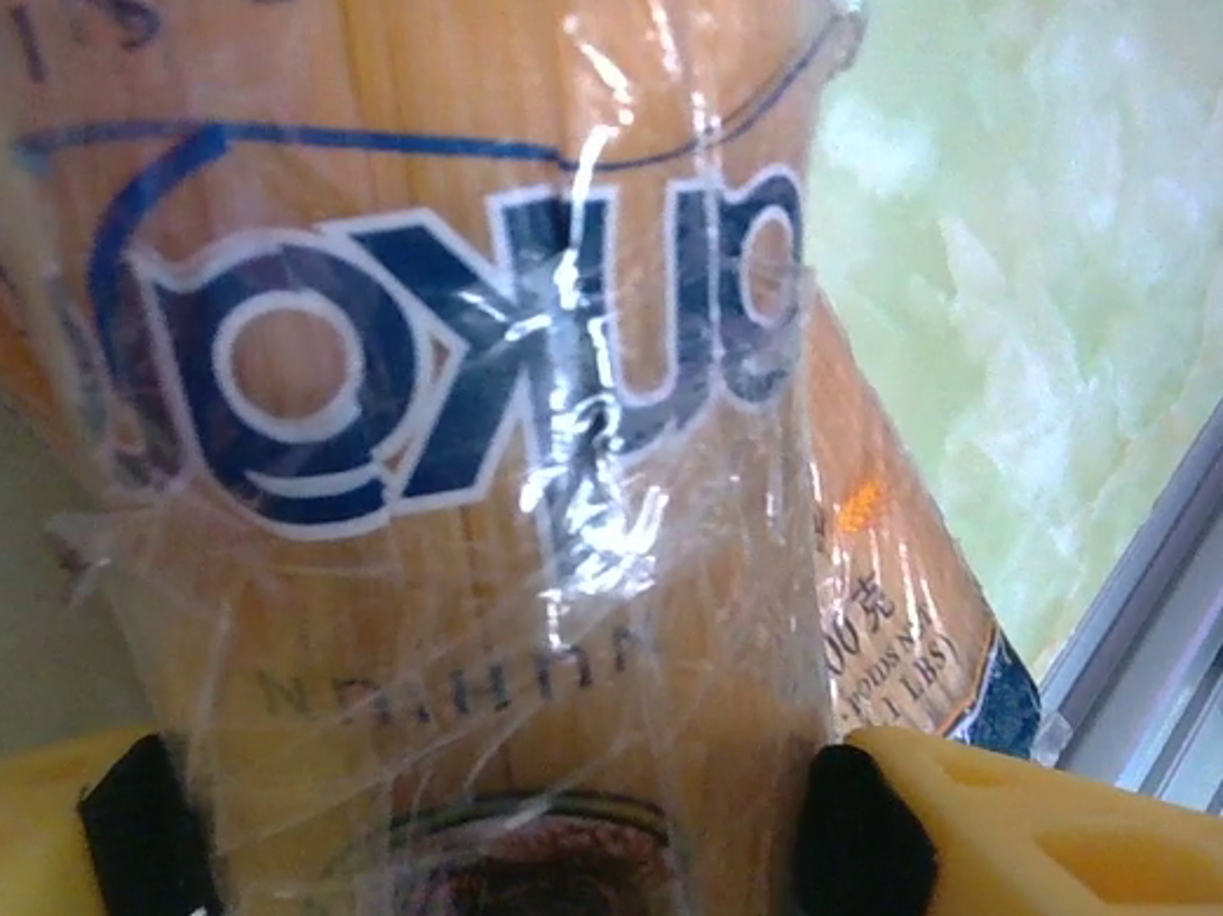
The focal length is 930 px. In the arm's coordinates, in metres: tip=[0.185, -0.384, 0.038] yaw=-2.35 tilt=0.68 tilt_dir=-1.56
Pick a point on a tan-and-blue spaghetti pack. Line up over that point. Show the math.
Tan-and-blue spaghetti pack: at (458, 334)
Where the gripper would land: (515, 712)
Gap right in the image ≈ -0.018 m
Gap up in the image ≈ 0.037 m
Image right, in the arm's axes = (cos(yaw), sin(yaw)) = (cos(-2.35), sin(-2.35)) = (-0.703, -0.711)
Image up, in the arm's axes = (-sin(yaw), cos(yaw)) = (0.711, -0.703)
Move = gap right × image right + gap up × image up = -0.018 × (-0.703, -0.711) + 0.037 × (0.711, -0.703) = (0.039, -0.013) m
Goal = tip + move = (0.185, -0.384) + (0.039, -0.013) = (0.224, -0.397) m
Length of the move = √(0.039² + (-0.013)²) = 0.041 m
Lined up already (within 0.02 m)? 0.041 ≥ 0.02, so no
